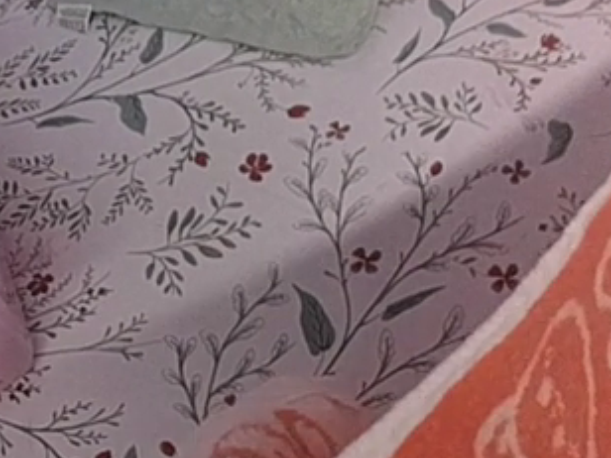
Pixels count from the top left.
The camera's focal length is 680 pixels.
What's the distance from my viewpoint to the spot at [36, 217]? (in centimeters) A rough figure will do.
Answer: 35
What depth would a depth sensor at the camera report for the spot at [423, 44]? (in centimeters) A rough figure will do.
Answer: 36
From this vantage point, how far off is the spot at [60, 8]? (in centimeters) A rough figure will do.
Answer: 43
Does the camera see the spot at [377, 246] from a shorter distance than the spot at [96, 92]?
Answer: yep
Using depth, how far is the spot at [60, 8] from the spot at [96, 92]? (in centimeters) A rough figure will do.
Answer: 9
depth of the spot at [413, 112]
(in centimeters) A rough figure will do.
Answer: 34
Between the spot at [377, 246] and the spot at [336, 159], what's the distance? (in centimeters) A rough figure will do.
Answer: 5
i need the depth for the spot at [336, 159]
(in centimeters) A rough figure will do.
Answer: 33
